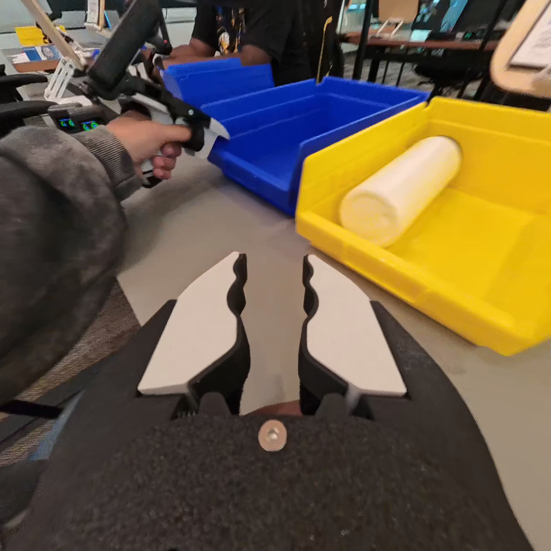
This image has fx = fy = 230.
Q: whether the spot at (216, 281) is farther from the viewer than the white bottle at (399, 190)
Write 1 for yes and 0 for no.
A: 0
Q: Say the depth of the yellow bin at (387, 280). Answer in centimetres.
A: 21 centimetres
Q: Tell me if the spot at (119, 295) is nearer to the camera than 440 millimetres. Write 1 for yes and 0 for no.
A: 0
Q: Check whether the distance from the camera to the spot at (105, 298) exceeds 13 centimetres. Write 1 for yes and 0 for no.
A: 1
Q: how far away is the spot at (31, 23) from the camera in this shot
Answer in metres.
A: 2.89 metres
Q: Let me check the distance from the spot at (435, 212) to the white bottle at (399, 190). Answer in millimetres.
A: 136 millimetres
